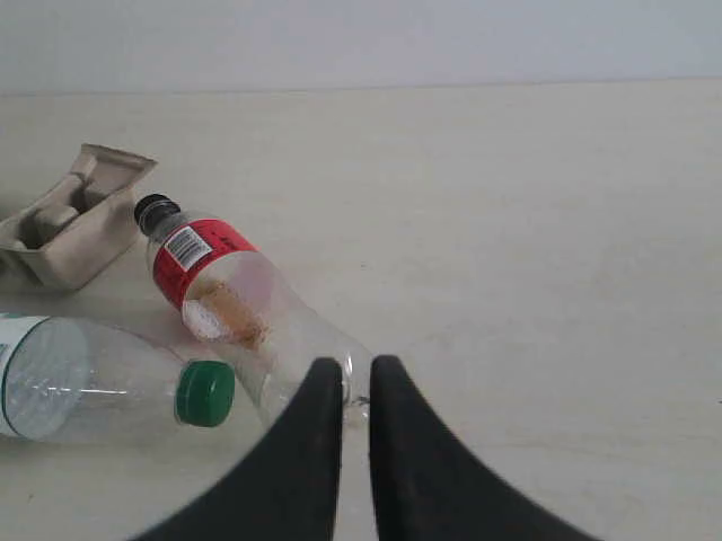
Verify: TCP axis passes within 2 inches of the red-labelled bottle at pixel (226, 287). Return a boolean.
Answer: False
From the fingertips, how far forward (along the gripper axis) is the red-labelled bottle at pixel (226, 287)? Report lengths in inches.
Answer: The red-labelled bottle at pixel (226, 287) is 7.5 inches ahead.
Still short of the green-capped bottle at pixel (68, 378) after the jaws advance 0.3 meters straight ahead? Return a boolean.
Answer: False
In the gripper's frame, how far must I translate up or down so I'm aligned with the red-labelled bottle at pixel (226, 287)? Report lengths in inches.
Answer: In the gripper's frame, the vertical correction needed to align with the red-labelled bottle at pixel (226, 287) is 2.4 inches down.
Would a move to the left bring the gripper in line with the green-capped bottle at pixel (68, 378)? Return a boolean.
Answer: True
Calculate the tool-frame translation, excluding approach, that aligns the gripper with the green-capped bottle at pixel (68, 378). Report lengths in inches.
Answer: The in-plane displacement from the gripper axis to the green-capped bottle at pixel (68, 378) amounts to 5.7 inches left and 3.5 inches down.
